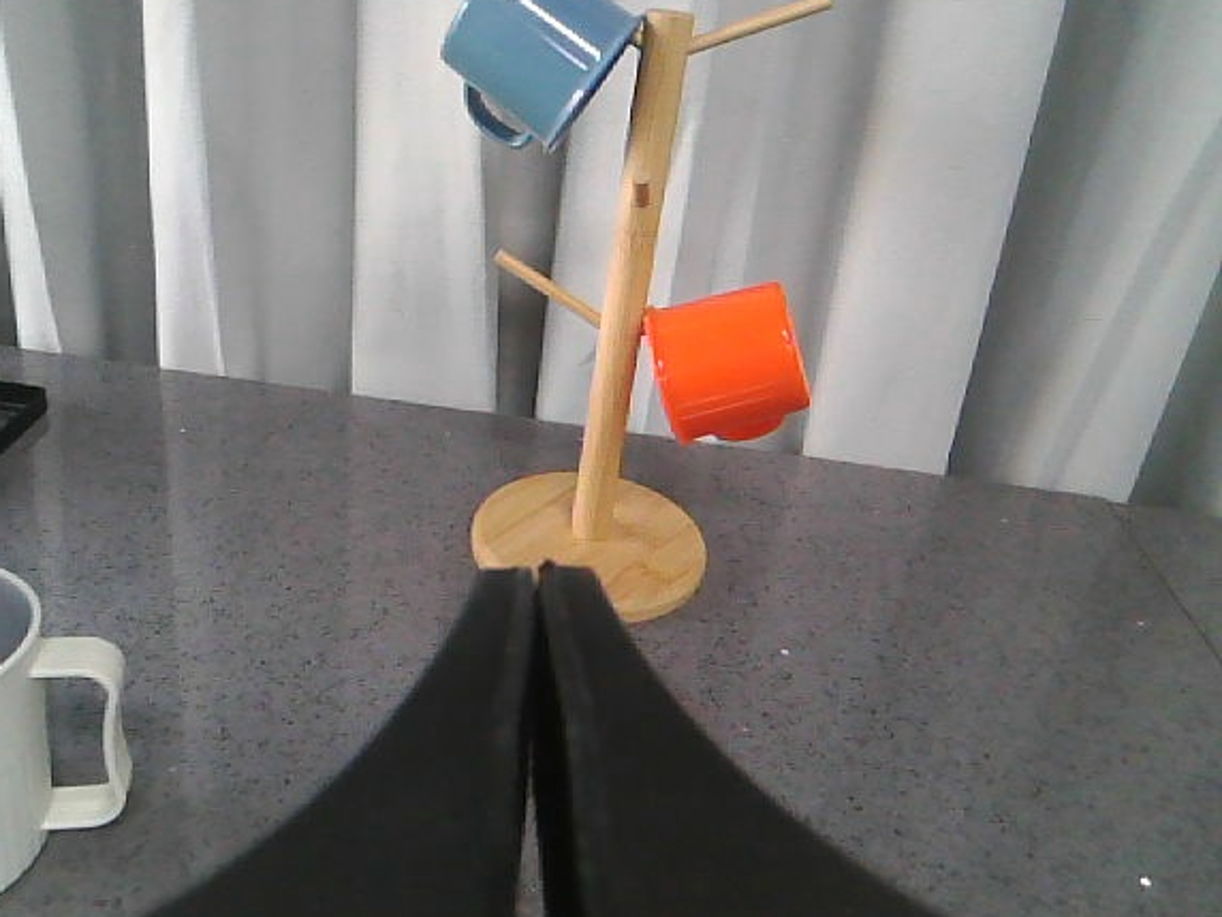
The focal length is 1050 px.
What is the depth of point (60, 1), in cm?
65.6
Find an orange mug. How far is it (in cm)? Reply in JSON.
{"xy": [725, 351], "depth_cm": 50.0}
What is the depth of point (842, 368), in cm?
68.0
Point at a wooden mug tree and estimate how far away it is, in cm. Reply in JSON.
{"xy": [588, 516], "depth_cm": 57.3}
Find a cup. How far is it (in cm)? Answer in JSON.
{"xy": [535, 39], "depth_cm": 44.8}
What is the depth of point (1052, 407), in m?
0.680
